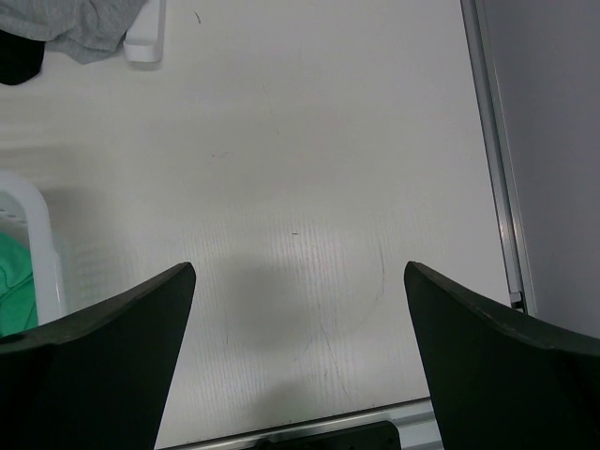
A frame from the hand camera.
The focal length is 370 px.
the spot at pixel x=360, y=285 z distance from camera = 37.0 cm
less depth (the spot at pixel x=300, y=298 vs the spot at pixel x=56, y=414) = the spot at pixel x=56, y=414
the spot at pixel x=295, y=422 camera depth = 35.2 cm
the spot at pixel x=302, y=278 depth estimate = 36.3 cm
distance from camera to the spot at pixel x=217, y=37 = 37.2 cm
